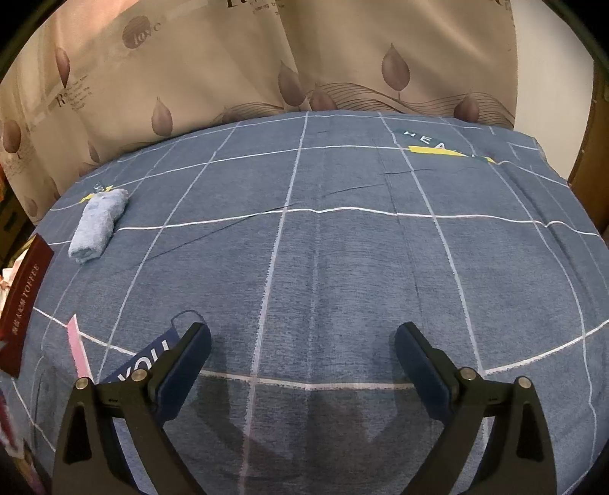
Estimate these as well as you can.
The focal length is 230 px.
How far into the scene is the point at (x=341, y=285), counting from the camera? Roughly is fine. Answer: 13 cm
How far into the scene is the point at (x=244, y=386), counting from the camera? Roughly is fine. Answer: 10 cm
How far into the scene is the point at (x=330, y=92), counting from the camera? Roughly is fine. Answer: 33 cm
How far into the scene is the point at (x=405, y=218), counting from the camera? Roughly is fine. Answer: 17 cm
How far into the scene is the point at (x=416, y=398), counting from the camera? Roughly is fine. Answer: 9 cm
